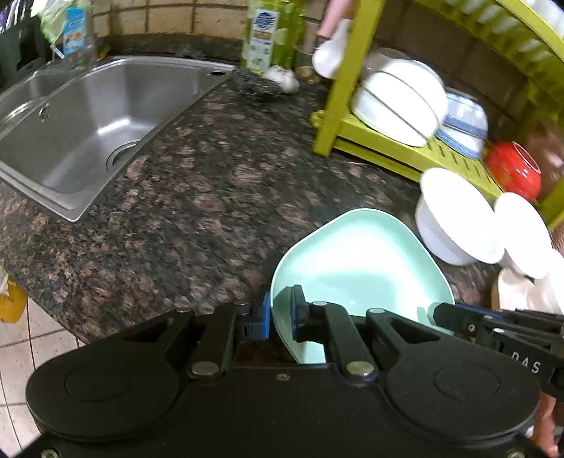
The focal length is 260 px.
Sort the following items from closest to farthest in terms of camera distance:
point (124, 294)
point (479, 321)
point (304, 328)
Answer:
1. point (304, 328)
2. point (479, 321)
3. point (124, 294)

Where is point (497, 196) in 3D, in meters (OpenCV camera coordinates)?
(0.311, -0.048, 0.288)

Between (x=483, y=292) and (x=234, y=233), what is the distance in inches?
11.78

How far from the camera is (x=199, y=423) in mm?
41

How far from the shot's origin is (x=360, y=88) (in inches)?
11.88

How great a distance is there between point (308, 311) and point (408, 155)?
272mm

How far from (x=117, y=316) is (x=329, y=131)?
0.291 metres

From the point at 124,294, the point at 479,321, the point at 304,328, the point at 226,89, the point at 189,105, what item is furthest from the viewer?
the point at 226,89

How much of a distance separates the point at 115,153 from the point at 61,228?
457mm

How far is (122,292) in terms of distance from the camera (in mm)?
181

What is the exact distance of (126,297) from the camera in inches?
7.03

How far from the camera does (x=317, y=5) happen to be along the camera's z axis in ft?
1.261

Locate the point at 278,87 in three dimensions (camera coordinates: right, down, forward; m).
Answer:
(-0.009, -0.228, 0.378)

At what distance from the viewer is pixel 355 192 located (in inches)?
11.85

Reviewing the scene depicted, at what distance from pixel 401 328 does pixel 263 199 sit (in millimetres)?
207

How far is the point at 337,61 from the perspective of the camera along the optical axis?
0.323m

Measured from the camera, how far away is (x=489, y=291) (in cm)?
25.1

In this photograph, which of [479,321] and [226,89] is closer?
[479,321]

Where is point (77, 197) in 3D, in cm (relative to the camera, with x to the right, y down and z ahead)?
(-22.8, -3.5, 22.2)

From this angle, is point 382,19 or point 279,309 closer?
point 279,309

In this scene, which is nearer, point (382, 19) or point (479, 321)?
point (479, 321)

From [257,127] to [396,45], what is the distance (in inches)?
14.09

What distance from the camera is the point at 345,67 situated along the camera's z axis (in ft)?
0.755
